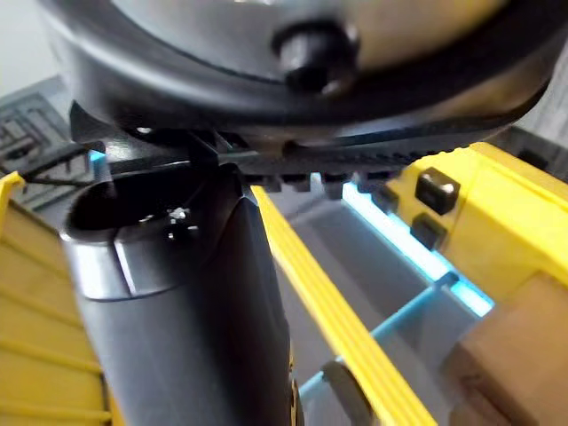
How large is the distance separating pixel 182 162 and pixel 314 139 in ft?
0.110

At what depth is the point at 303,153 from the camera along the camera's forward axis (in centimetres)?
7.3

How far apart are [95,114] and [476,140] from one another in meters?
0.094

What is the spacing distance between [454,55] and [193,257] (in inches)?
2.55

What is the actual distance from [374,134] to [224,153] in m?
0.039

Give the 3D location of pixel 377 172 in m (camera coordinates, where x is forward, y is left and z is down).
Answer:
(0.083, -0.027, -0.014)

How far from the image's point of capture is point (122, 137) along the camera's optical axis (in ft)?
0.213

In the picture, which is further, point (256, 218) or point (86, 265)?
point (256, 218)

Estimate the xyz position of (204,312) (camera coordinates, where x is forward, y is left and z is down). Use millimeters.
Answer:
(56, 18, 20)

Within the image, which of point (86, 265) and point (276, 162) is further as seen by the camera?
point (276, 162)

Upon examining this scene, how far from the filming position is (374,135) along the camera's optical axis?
67 mm

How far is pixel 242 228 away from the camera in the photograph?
0.066m

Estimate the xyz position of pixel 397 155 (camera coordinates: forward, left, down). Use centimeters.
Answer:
(7.4, -3.0, -1.7)

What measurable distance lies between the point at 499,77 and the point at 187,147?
0.226ft

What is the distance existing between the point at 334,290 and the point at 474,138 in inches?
15.21

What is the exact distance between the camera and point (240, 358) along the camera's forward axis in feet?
0.205

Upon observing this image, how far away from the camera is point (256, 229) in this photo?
7.2cm

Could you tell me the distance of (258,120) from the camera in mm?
56

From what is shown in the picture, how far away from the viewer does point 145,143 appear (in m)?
0.065

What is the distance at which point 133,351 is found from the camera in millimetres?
56

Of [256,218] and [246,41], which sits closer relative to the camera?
[246,41]
